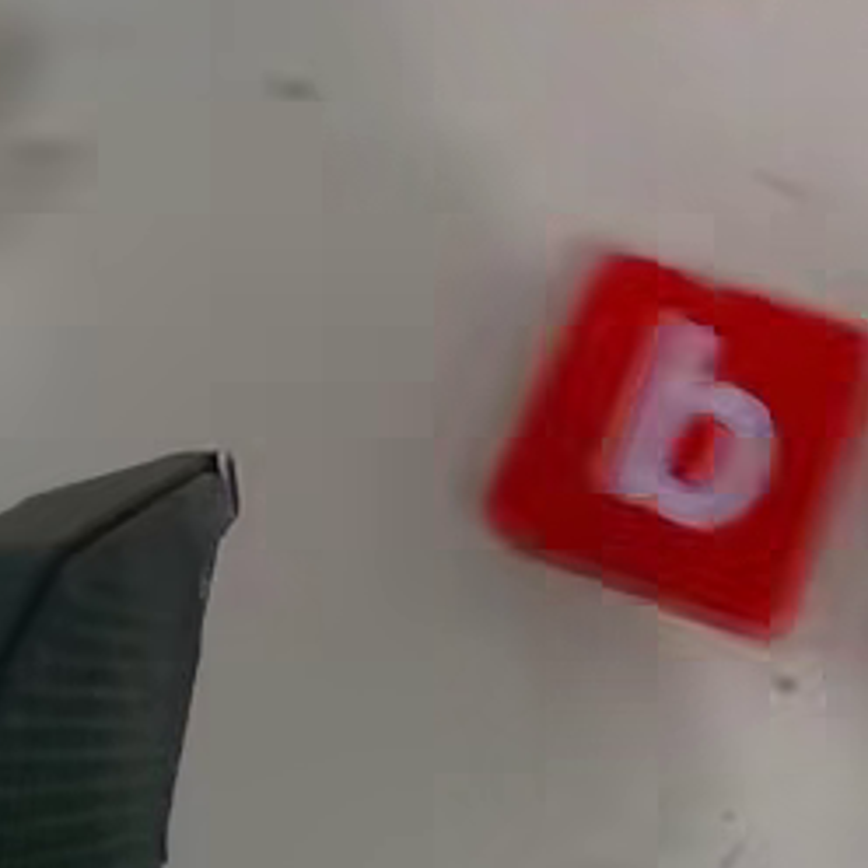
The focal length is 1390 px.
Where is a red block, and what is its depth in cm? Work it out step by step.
Location: (684, 435)
Edges: (538, 386), (835, 492)
Apparent span = √((835 − 538)² + (492 − 386)²) = 315 px
Physical span ≈ 3.2 cm
Distance = focal length × physical span / apparent span = 1390 × 3.2 / 315 = 14.1 cm
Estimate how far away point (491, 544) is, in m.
0.148
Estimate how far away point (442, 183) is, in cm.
16.4
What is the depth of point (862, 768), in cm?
13.9
